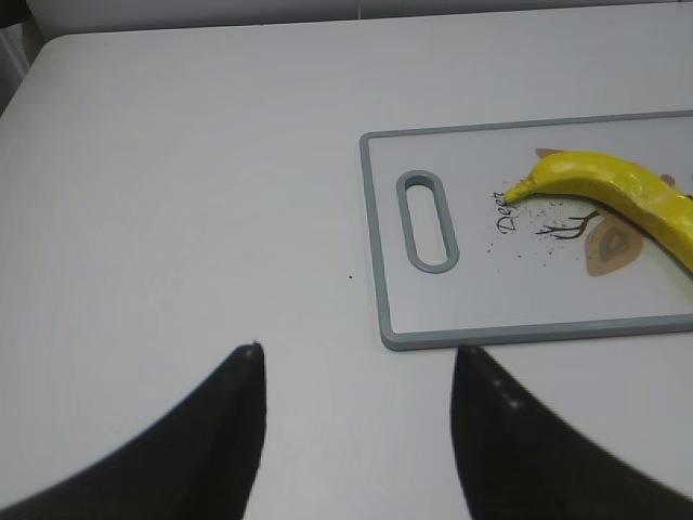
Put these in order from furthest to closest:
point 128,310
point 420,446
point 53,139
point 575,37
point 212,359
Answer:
point 575,37, point 53,139, point 128,310, point 212,359, point 420,446

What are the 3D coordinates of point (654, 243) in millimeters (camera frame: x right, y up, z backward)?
(236, 1, -416)

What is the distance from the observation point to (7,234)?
1.479 ft

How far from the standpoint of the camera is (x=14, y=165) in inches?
19.89

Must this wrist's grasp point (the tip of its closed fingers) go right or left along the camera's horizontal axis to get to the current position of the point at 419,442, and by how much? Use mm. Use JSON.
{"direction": "right", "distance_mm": 41}

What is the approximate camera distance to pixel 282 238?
0.44 meters

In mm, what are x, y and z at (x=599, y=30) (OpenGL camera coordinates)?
(285, 243, -612)

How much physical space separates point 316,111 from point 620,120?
29.4 cm

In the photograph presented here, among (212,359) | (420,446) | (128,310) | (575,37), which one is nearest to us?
(420,446)

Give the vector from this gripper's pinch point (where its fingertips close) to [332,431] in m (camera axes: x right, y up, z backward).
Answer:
(-0.013, -0.086, -0.218)

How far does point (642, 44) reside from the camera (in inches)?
23.24

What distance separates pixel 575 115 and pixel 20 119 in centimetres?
55.7

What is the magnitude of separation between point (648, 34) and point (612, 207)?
0.29 m

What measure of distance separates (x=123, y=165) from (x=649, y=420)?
0.47 metres

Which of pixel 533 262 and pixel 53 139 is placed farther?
pixel 53 139

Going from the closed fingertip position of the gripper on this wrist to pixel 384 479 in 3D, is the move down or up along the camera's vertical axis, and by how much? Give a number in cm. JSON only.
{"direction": "down", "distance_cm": 10.8}

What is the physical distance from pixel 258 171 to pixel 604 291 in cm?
30.5

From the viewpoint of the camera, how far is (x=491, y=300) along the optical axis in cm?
38.8

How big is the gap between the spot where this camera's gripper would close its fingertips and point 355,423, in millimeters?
236

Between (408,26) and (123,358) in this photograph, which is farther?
(408,26)

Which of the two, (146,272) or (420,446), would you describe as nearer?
(420,446)

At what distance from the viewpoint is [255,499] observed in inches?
12.38

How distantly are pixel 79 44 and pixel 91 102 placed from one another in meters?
0.12

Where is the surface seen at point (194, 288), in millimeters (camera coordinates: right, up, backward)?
(-120, -34, -410)

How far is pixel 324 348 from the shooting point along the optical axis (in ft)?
1.23

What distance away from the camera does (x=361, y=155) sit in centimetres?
49.2

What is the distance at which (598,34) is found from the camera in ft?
1.99
